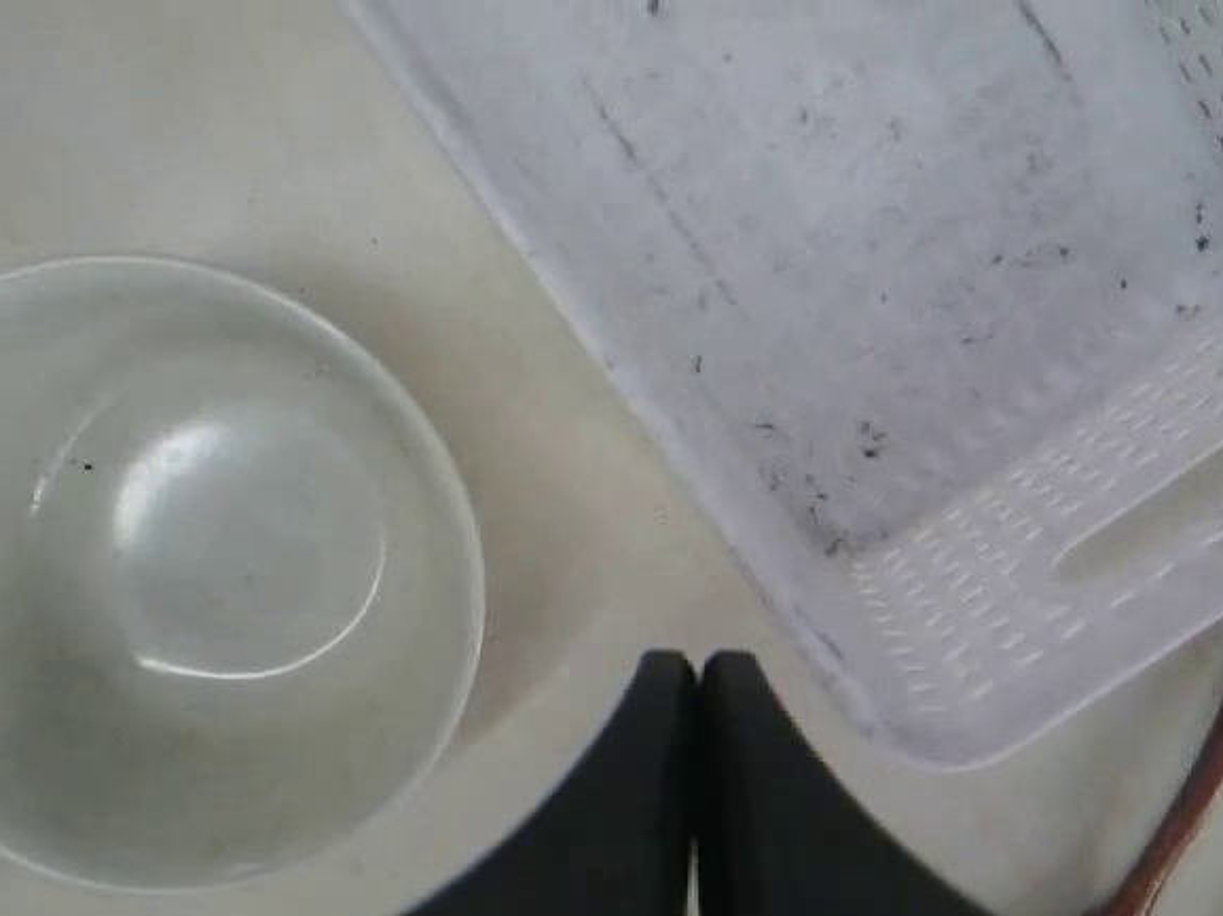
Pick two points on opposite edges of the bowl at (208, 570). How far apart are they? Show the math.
True span ≈ 13.3 cm
Edge pixels: (240, 280), (240, 878)
Span in the image = 878 − 280 = 598 px
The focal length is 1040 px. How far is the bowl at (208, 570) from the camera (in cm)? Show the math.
Distance = focal length × true span / span in the image = 1040 × 13.3 / 598 = 23.1 cm
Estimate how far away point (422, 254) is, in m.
0.25
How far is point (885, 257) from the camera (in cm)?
24.9
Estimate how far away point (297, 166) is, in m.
0.24
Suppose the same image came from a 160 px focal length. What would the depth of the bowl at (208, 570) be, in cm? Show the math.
Distance = focal length × true span / span in the image = 160 × 13.3 / 598 = 3.6 cm
